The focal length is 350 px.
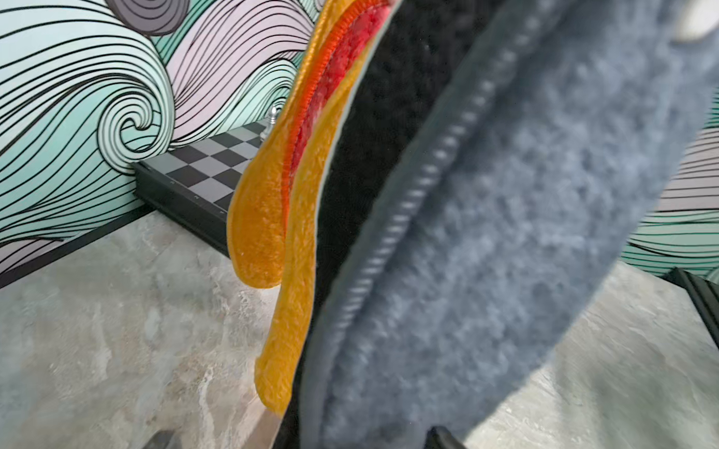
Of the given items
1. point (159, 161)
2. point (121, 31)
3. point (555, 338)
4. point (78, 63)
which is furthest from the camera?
point (159, 161)

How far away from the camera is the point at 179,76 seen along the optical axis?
43.0 centimetres

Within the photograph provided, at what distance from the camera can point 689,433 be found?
40.8 centimetres

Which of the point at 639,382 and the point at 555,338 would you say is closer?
the point at 555,338

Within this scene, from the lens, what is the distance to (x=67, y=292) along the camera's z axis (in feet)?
0.928

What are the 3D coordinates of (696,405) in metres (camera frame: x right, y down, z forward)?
(0.367, 0.190, 0.446)

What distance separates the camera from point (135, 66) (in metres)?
0.369

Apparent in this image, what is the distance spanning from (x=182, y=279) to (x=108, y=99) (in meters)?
0.206

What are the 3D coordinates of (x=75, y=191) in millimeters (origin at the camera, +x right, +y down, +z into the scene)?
(-320, -36, 346)

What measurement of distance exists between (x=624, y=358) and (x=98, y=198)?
2.171 feet

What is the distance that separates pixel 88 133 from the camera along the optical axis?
340 millimetres

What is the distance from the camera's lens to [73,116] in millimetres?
320

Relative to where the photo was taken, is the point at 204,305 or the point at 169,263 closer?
the point at 204,305

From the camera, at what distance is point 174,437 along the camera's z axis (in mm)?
79

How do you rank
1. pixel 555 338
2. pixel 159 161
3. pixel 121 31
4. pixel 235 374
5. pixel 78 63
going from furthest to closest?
pixel 159 161 → pixel 121 31 → pixel 78 63 → pixel 235 374 → pixel 555 338

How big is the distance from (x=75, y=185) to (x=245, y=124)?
0.983ft

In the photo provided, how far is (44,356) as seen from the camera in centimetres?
23.6

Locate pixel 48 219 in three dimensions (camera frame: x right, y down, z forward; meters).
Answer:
(-0.338, -0.006, 0.327)

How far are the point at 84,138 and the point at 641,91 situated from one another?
444mm

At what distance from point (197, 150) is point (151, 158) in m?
0.064

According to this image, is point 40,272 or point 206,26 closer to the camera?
point 40,272

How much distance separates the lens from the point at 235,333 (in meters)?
0.312

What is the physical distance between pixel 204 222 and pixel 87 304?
0.143 metres
